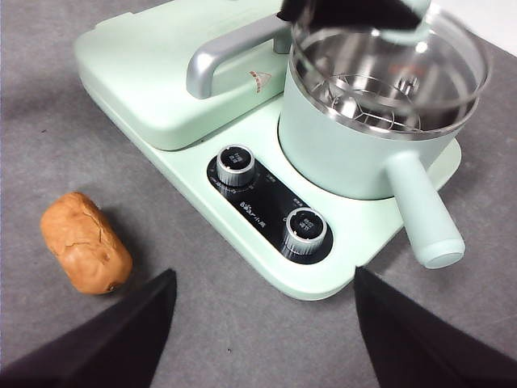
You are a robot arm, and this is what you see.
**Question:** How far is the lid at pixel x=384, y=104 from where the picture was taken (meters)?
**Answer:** I'd estimate 0.263 m.

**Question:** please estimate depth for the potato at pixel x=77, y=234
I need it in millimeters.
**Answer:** Close to 292 mm.

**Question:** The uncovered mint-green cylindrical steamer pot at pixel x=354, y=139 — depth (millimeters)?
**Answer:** It's roughly 273 mm from the lens.

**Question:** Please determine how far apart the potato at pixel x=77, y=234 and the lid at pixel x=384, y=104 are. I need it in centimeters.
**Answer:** Around 25.6 cm.

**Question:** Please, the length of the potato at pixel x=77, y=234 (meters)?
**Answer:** I make the potato at pixel x=77, y=234 about 0.091 m.

